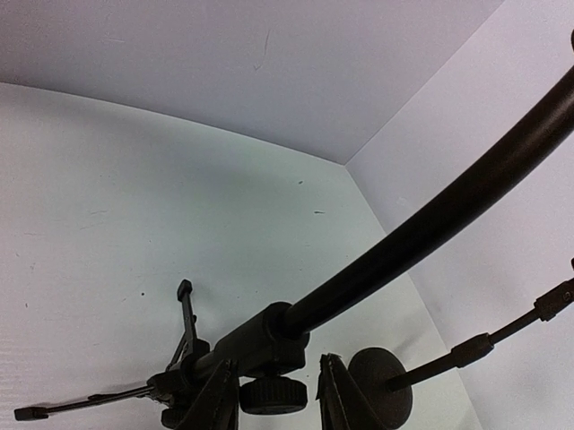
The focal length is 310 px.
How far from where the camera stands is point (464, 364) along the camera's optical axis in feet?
0.810

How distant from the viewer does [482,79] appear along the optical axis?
0.475 metres

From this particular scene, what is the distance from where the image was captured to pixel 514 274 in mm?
426

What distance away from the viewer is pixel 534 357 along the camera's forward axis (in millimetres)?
372

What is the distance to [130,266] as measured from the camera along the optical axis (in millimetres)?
244

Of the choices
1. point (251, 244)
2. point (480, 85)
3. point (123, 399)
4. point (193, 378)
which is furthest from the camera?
point (480, 85)

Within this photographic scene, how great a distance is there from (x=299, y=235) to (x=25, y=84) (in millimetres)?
430

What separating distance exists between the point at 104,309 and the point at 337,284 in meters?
0.206

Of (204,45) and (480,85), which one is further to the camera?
(480,85)

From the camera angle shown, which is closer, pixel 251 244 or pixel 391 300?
pixel 251 244

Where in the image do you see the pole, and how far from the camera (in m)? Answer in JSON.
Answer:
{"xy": [430, 225], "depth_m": 0.061}

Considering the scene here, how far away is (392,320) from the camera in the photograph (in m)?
0.427

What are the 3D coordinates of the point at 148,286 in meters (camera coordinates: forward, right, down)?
(0.244, -0.114, 0.061)

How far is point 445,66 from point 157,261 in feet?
2.091

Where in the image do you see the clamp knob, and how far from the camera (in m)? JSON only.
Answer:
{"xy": [273, 394], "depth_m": 0.085}

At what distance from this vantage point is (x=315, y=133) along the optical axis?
58.4cm

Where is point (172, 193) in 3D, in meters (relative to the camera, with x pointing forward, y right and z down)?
(0.329, -0.120, -0.024)

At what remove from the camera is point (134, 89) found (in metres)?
0.367

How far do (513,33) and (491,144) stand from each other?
9.71 inches
